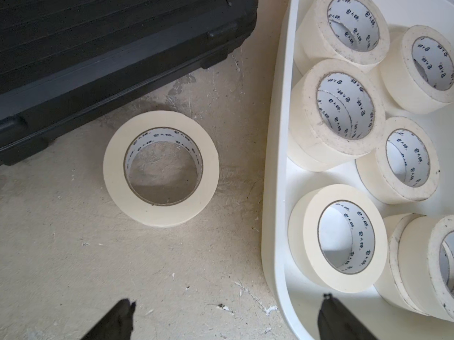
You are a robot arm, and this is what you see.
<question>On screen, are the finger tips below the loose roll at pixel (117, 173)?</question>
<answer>Yes.</answer>
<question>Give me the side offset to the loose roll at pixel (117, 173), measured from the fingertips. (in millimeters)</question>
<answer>The side offset from the fingertips to the loose roll at pixel (117, 173) works out to 112 mm left.</answer>
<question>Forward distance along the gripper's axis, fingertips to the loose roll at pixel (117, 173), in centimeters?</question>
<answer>In the gripper's forward direction, the gap from the tips to the loose roll at pixel (117, 173) measures 15.1 cm.</answer>
